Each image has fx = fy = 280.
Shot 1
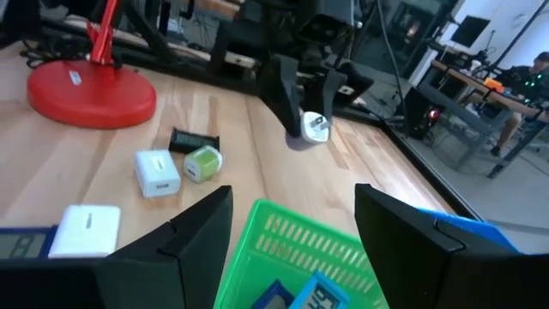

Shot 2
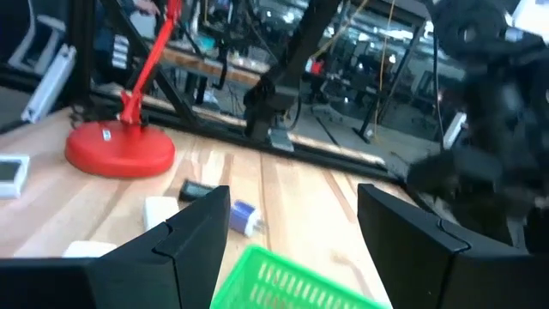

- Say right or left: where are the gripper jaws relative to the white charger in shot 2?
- right
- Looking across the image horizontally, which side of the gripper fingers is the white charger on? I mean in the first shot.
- left
